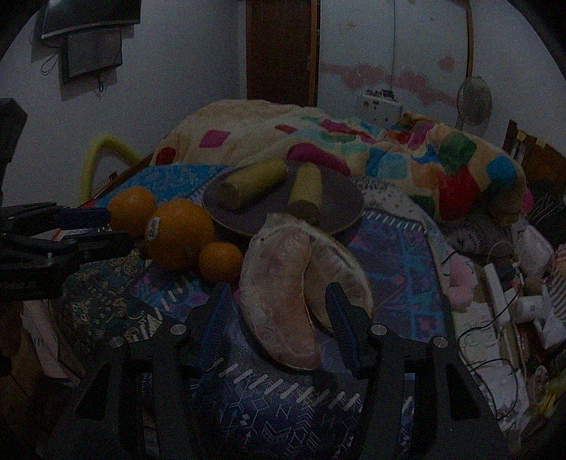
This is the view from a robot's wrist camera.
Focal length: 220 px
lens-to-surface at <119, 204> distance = 19.1 cm
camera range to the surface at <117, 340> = 5.9 cm
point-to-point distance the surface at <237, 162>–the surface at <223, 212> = 35.0 cm
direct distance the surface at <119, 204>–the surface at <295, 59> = 269.9 cm
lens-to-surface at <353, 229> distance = 22.8 cm
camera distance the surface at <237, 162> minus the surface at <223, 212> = 30.6 cm
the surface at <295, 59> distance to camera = 194.7 cm
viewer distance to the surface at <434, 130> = 56.1 cm
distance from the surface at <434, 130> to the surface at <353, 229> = 68.5 cm
